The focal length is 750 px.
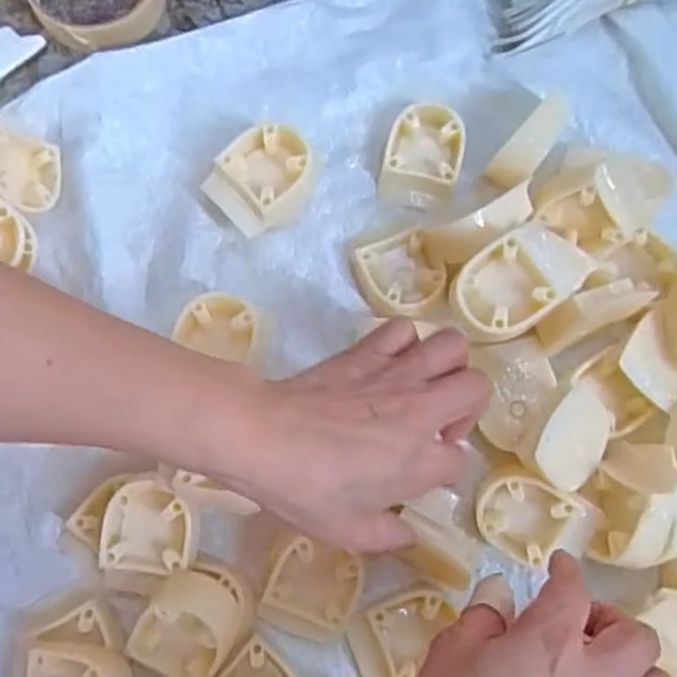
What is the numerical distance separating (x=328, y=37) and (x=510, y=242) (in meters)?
0.19

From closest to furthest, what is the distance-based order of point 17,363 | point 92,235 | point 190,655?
point 17,363
point 190,655
point 92,235

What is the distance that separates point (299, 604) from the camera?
384 mm

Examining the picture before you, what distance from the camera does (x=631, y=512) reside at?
1.275ft

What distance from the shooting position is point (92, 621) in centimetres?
38.9

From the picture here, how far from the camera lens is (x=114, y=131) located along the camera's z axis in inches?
18.01

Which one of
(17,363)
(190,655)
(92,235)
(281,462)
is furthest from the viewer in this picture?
(92,235)

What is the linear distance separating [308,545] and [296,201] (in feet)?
0.63

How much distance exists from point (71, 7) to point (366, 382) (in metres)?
0.34

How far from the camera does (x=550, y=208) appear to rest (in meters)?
0.43

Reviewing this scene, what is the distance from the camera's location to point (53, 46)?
0.48 meters

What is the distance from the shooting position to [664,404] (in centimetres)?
41.3

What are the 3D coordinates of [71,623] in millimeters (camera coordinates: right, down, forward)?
(-143, 153, 395)

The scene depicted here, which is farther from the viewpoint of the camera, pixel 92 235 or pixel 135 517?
pixel 92 235

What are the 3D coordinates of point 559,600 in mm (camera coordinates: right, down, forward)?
(90, 107, 304)

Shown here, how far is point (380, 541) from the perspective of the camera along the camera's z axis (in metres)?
0.33

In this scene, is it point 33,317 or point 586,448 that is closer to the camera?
point 33,317

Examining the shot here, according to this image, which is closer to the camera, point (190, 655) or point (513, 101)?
point (190, 655)

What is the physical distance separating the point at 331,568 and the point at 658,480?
0.570ft

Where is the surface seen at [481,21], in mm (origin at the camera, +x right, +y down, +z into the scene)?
(91, -201, 487)

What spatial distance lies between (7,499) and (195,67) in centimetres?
28.2

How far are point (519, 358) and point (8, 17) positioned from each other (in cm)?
38.7

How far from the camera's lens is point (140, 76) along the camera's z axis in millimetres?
463
